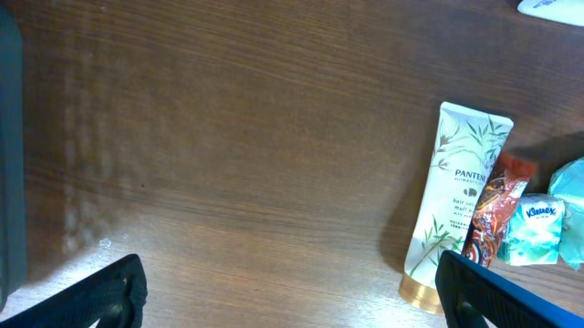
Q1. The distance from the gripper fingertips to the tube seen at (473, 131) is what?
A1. I'd put it at 27.8 centimeters.

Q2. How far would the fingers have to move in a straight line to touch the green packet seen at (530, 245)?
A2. Close to 33.7 centimeters.

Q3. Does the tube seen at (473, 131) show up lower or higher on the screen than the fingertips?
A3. In the image, the tube seen at (473, 131) appears higher than the fingertips.

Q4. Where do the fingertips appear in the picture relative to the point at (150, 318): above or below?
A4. The fingertips appear above the point at (150, 318) in the picture.

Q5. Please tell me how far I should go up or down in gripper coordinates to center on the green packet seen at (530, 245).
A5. It's 14.2 centimeters down in the gripper's frame.

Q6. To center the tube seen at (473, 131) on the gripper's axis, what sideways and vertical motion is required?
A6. The gripper should go 18.1 centimeters right and 2.8 centimeters down.

